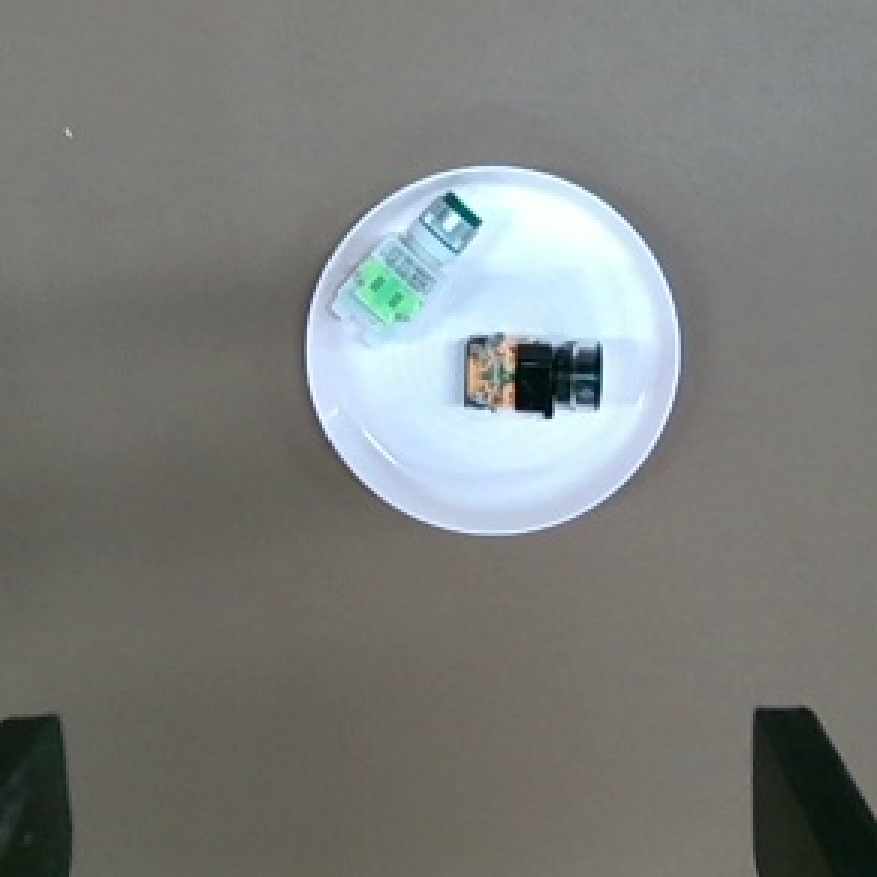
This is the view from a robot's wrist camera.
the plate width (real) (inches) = 7.3
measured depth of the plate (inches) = 23.1
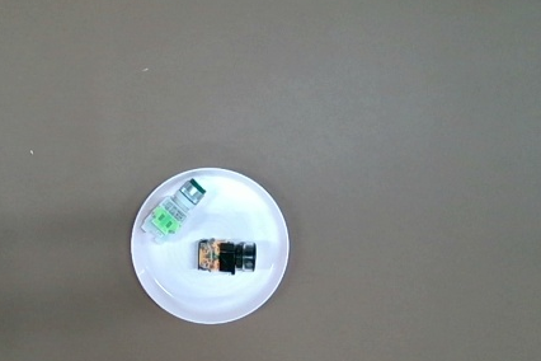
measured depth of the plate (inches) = 23.0
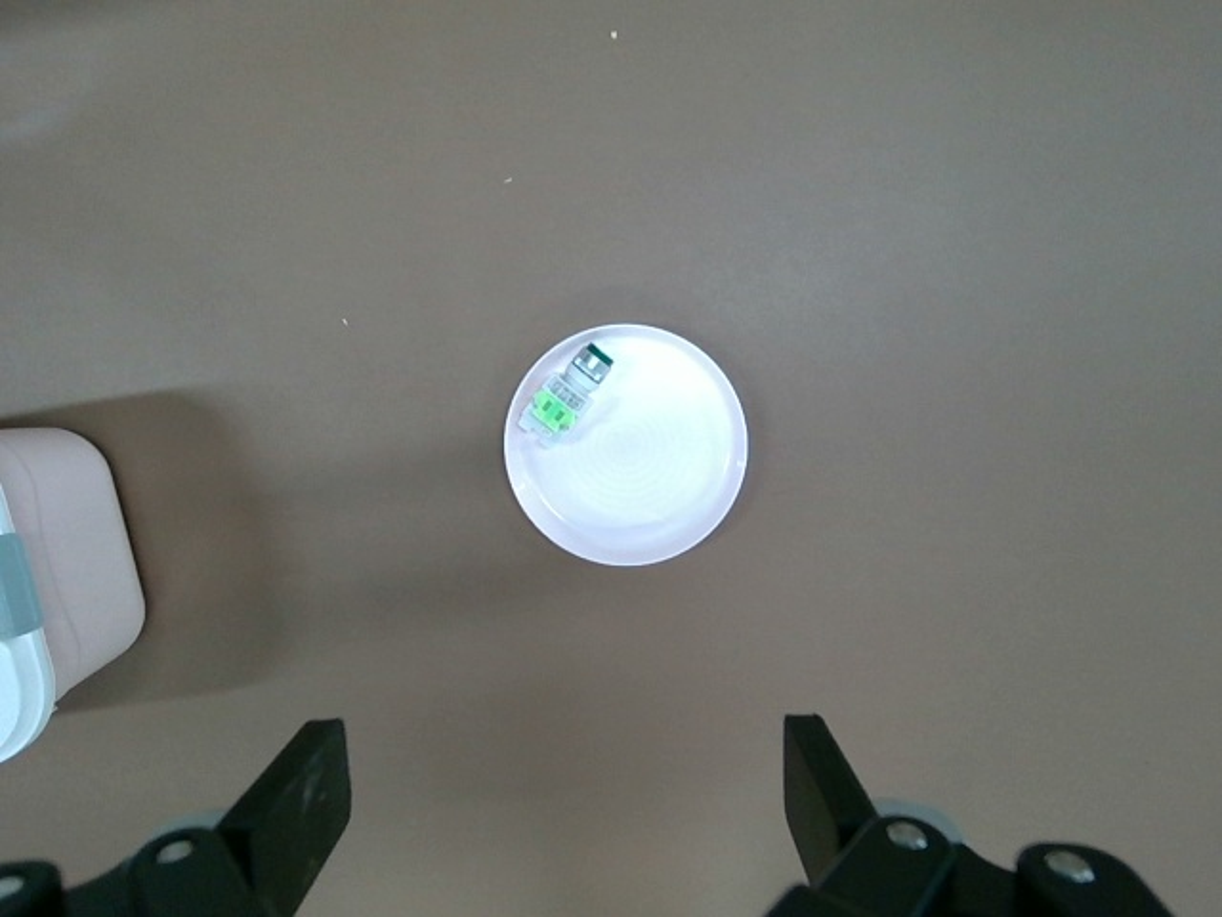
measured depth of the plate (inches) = 22.8
